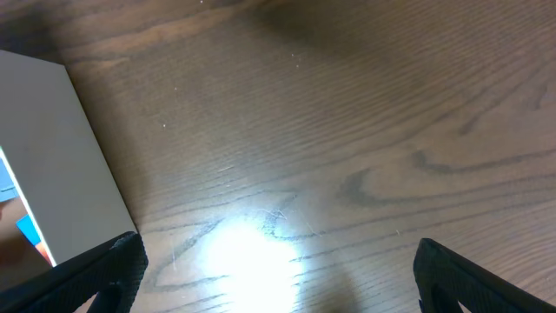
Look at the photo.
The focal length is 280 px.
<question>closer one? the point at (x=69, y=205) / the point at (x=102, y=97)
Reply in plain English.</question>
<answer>the point at (x=69, y=205)</answer>
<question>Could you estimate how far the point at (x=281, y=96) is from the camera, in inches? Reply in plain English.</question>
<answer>About 10.9 inches from the camera.</answer>
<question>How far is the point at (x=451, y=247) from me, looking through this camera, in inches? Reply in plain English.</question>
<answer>Estimated at 11.7 inches.</answer>
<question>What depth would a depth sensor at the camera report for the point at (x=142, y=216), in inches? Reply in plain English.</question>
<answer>Approximately 11.5 inches.</answer>
